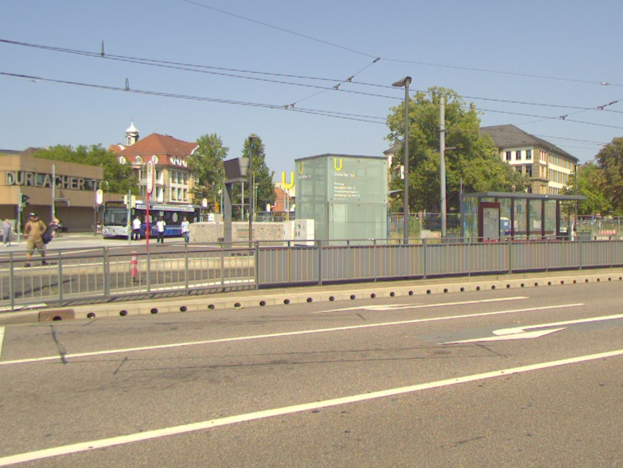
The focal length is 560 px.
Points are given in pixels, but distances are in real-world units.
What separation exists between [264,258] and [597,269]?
410 inches

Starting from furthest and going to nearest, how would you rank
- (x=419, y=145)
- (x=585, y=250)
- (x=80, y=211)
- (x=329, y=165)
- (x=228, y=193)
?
(x=419, y=145)
(x=80, y=211)
(x=329, y=165)
(x=228, y=193)
(x=585, y=250)

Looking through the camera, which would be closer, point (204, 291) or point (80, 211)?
point (204, 291)

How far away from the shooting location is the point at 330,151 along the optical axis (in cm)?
2444

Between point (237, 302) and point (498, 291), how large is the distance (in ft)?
18.4

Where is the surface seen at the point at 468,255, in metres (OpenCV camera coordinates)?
(3.99, 0.51, 13.95)

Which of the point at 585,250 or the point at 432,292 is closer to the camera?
the point at 432,292

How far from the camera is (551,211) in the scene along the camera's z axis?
37.0 m

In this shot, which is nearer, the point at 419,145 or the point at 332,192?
the point at 332,192

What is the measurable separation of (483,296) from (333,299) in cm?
298

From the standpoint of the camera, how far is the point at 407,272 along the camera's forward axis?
528 inches

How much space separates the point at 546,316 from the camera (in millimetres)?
8302

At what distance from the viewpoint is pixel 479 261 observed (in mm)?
14151

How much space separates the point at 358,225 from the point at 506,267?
37.0ft

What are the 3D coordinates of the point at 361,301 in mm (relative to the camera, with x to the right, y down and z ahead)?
(913, 1179, 10179)

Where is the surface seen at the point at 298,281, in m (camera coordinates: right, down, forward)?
(-0.26, 0.96, 11.77)

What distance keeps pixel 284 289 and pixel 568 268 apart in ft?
29.1

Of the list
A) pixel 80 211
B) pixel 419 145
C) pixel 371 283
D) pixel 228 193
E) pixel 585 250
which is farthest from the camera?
pixel 419 145

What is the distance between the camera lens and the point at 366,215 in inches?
1045

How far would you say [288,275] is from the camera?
11.6m

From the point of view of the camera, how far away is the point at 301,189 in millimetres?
25849

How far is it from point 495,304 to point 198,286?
5593 millimetres

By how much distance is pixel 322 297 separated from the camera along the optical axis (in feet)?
36.2
